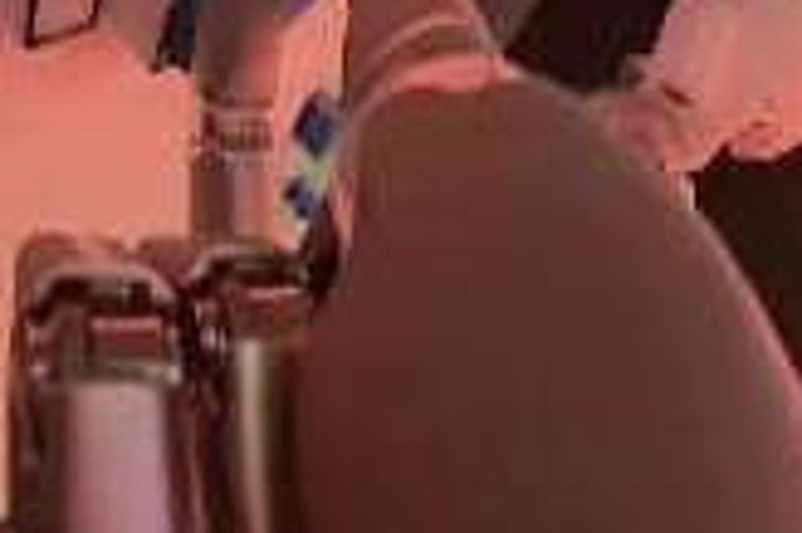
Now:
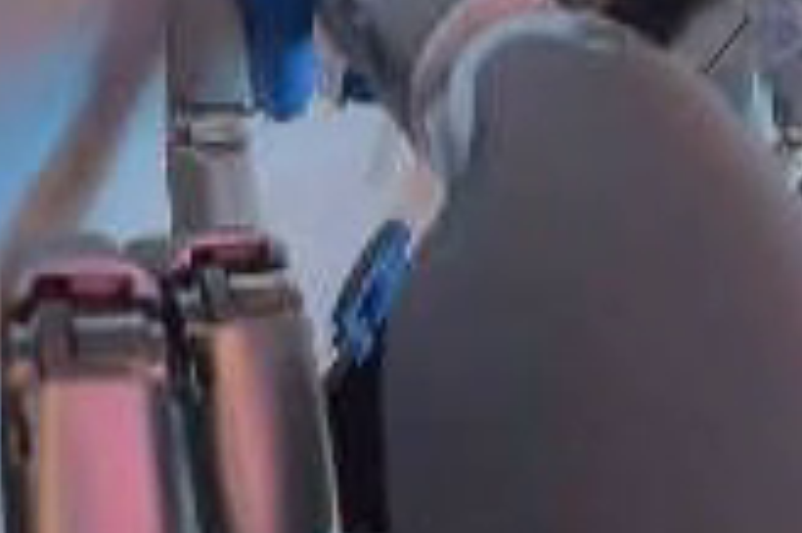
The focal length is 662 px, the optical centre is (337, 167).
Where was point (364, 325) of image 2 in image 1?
hidden
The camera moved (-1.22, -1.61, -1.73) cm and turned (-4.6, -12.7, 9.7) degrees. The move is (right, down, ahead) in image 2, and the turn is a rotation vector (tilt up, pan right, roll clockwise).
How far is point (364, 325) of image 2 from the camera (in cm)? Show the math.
Match in image 1: hidden, so can't triangulate
Estimated depth ≈ 38.0 cm
